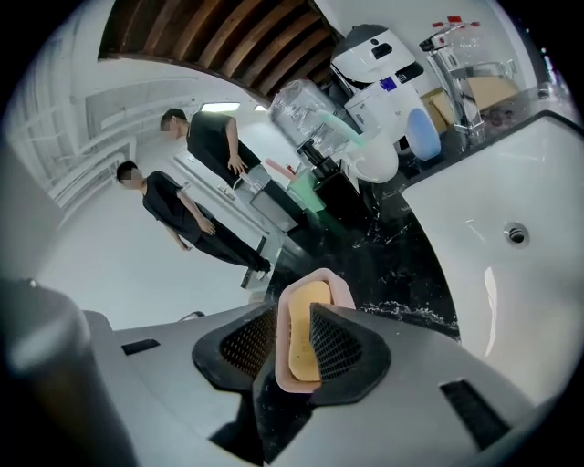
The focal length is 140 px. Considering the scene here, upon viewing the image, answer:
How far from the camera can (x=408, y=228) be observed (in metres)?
0.135

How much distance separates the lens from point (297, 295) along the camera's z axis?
14.4 centimetres

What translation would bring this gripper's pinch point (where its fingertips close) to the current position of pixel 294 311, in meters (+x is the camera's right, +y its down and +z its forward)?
(0.007, 0.027, 0.027)

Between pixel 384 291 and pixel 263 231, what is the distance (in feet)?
7.074

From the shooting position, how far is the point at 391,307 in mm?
103

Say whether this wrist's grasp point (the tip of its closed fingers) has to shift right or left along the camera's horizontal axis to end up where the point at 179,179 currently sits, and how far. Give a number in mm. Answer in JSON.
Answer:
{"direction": "left", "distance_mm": 1588}

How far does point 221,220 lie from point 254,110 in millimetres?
3508

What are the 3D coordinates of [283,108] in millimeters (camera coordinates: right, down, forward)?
(-84, -1003, 857)

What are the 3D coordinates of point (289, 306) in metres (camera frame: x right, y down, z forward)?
(-0.005, 0.080, 0.145)

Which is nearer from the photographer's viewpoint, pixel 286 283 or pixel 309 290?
pixel 309 290

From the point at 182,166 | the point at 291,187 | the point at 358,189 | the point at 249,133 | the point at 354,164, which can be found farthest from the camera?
the point at 249,133

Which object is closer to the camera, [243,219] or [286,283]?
[286,283]

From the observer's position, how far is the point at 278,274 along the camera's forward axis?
0.281 m

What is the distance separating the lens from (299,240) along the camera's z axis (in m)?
0.307

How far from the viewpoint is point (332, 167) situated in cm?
22.6

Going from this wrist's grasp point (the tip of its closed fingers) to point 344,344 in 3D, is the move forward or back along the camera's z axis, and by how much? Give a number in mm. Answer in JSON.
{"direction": "back", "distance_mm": 44}

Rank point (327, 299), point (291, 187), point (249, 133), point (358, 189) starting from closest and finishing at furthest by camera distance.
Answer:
point (327, 299)
point (358, 189)
point (291, 187)
point (249, 133)

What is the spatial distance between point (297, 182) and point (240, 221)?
1931mm

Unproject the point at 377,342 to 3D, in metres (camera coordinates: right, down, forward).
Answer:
(0.039, 0.051, 0.049)

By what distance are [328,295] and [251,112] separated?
4.628m

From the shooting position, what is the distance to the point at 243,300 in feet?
6.024

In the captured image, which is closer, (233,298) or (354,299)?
(354,299)

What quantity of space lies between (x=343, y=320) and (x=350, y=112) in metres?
1.120

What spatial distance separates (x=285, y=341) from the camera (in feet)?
0.416

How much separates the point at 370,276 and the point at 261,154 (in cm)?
347.1

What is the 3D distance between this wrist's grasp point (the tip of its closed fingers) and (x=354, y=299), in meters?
0.080

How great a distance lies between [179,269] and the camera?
1.411 m
